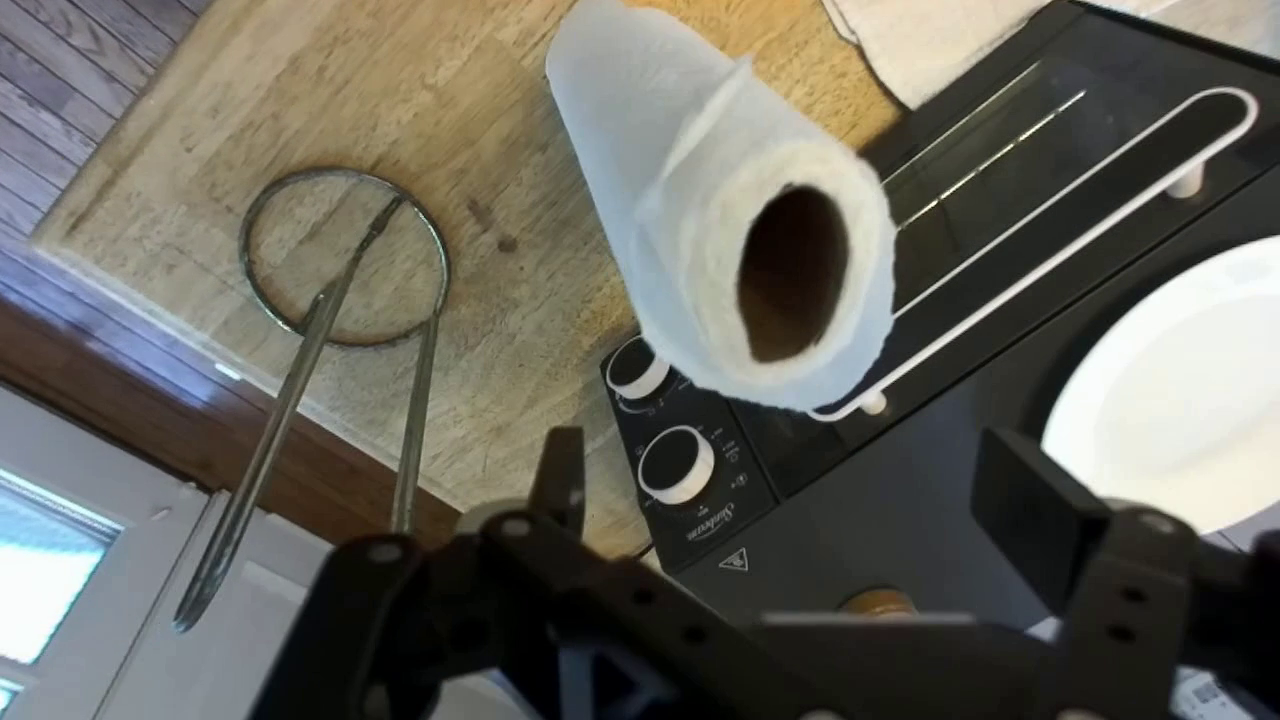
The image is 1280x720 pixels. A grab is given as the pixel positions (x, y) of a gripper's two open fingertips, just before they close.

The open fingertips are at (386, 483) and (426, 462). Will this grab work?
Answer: Yes

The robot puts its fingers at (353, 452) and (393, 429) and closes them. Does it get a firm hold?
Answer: No

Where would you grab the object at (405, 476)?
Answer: [[363, 494], [451, 452]]

